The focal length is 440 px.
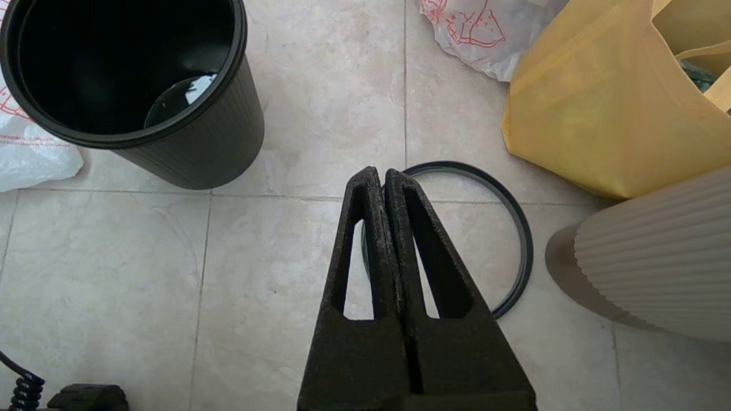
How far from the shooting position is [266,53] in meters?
0.729

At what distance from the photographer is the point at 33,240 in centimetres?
65.0

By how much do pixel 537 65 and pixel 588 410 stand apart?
19.53 inches

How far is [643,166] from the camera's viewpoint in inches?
20.43

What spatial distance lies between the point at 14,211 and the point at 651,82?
0.872 m

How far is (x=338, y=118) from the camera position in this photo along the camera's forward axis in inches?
28.06

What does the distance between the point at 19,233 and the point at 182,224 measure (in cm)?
25.2

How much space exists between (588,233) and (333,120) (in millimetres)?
406

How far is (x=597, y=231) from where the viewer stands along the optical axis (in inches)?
22.08

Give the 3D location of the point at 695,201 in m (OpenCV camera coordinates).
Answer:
(0.312, -0.004, 0.423)

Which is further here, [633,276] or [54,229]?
[54,229]

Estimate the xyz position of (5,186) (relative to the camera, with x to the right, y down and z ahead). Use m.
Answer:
(-0.526, -0.028, 0.611)

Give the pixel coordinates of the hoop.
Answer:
(528, 247)

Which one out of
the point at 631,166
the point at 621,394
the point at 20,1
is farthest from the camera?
the point at 621,394

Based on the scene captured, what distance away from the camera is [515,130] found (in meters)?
0.679

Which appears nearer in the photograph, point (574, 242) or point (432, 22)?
point (574, 242)

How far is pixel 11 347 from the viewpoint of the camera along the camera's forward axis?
617mm

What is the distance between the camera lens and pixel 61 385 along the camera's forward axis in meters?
0.609
